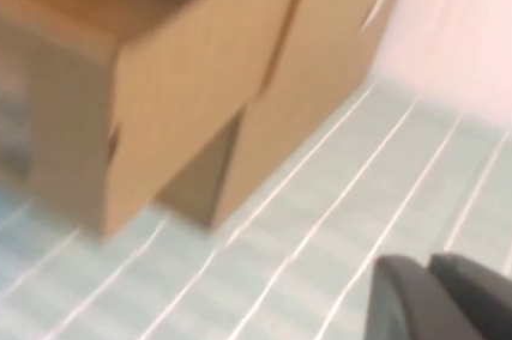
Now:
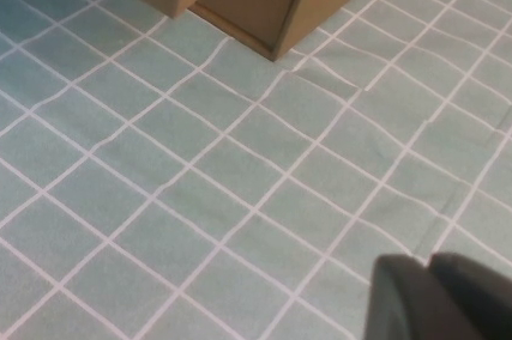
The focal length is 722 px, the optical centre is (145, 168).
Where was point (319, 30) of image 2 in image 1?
[247, 204]
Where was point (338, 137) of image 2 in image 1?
[270, 306]
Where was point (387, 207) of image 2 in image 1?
out of view
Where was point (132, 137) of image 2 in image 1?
[80, 324]
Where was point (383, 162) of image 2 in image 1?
[311, 328]
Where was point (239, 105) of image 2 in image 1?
[177, 283]
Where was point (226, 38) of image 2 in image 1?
[163, 220]
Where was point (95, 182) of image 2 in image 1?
out of view
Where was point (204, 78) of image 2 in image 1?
[145, 259]
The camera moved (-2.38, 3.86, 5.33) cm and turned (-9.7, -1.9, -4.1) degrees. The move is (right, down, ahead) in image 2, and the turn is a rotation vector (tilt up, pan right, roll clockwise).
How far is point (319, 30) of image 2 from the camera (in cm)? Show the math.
Same point in image 1: (247, 204)
Lens distortion: small
With the camera's turn undone = (247, 204) rotated by (9.7, 1.9, 4.1) degrees = (274, 89)
Parallax in y = 89 − 30 = 59 px
Pixels from centre = 89 − 168 = -79 px
Depth = (focal length × move down − pixels from centre × move ahead) / parallax = (722 × 3.86 − (-79) × 5.33) / 59 = (2786.92 − (-421.07)) / 59 = 3207.99 / 59 = 54.4 cm
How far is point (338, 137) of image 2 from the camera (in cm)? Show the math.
Same point in image 1: (270, 306)
Lens distortion: small
With the camera's turn undone = (270, 306) rotated by (9.7, 1.9, 4.1) degrees = (287, 192)
Parallax in y = 192 − 137 = 55 px
Pixels from centre = 192 − 168 = 24 px
Depth = (focal length × move down − pixels from centre × move ahead) / parallax = (722 × 3.86 − 24 × 5.33) / 55 = (2786.92 − 127.92) / 55 = 2659 / 55 = 48.3 cm
